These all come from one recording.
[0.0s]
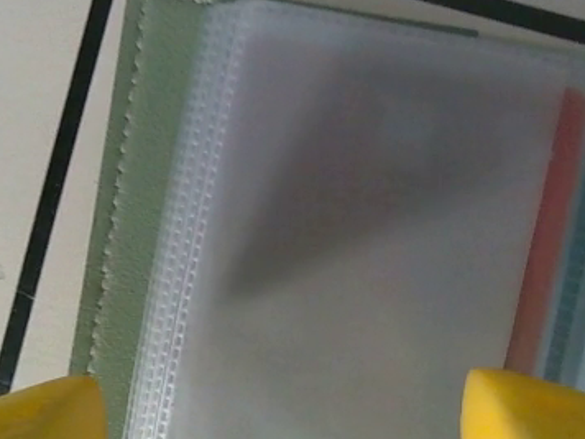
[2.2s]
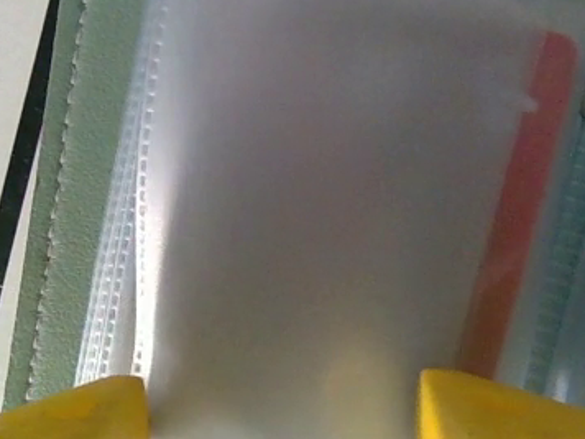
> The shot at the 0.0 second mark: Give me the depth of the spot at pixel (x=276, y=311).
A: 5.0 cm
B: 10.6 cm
B
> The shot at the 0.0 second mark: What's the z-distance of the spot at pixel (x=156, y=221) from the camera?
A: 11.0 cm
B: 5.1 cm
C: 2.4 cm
A
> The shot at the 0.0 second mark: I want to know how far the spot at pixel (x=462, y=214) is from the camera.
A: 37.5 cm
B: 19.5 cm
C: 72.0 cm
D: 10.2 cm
D
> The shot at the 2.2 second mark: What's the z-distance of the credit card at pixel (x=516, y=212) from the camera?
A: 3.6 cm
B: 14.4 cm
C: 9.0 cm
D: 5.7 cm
C
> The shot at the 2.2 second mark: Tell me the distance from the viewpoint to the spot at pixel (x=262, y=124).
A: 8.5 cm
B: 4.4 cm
A
